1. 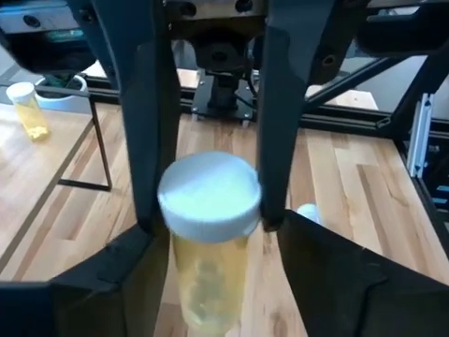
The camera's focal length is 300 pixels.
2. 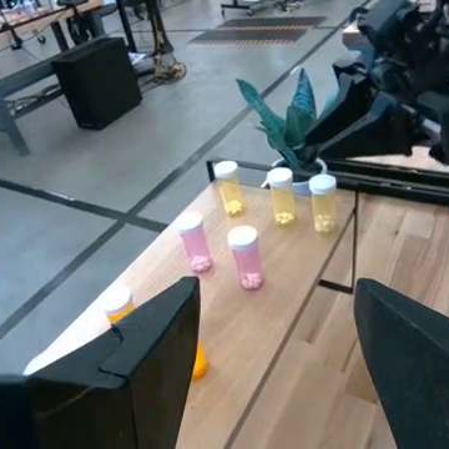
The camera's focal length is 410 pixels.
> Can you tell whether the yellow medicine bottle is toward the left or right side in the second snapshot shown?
Right
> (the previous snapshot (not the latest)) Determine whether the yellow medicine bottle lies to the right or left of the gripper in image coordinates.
Left
